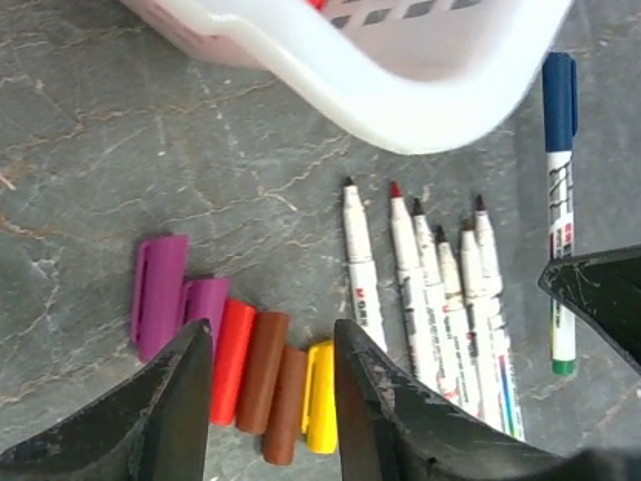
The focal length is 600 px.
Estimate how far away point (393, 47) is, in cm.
14.5
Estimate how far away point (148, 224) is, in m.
0.195
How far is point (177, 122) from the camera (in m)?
0.199
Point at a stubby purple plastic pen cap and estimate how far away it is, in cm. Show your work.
Pixel: (156, 310)
Endpoints: (135, 295), (181, 299)
Span in the image = √((181 − 135)² + (299 − 295)²) = 46 px
Actual span ≈ 1.5 cm
Depth = focal length × actual span ÷ span in the image = 600 × 1.5 ÷ 46 = 19.6 cm
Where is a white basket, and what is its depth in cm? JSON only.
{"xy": [447, 8], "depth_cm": 14.2}
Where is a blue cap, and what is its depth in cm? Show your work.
Pixel: (560, 90)
Endpoints: (560, 53), (560, 150)
Span in the image = 150 − 53 = 97 px
Actual span ≈ 4.0 cm
Depth = focal length × actual span ÷ span in the image = 600 × 4.0 ÷ 97 = 24.7 cm
